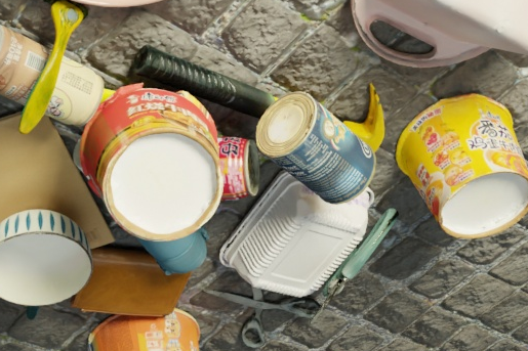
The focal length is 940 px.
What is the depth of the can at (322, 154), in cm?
95.3
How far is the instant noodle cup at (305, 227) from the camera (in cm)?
111.7
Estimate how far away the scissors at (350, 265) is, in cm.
112.9
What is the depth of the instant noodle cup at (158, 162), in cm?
88.0
